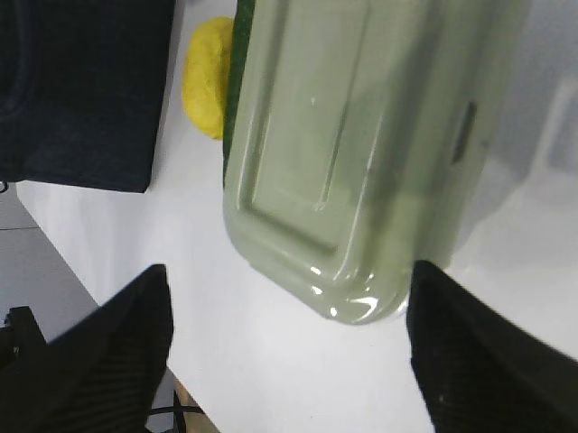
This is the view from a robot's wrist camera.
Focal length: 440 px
So is the lemon @ (208, 63) left of the fingers, or right of them?
Answer:
left
Depth of the lemon @ (208, 63) from the viewer?
Answer:
24.7 centimeters
how much left or right till im lined up with the bag @ (83, 62)
Answer:
left: 13.7 centimeters
Along the hand's up/down axis, how far is the lemon @ (208, 63) from the gripper's pointing line?
Answer:
up: 4.0 centimeters
how far till the fingertips are even with the bag @ (83, 62)
Answer:
22.7 centimeters
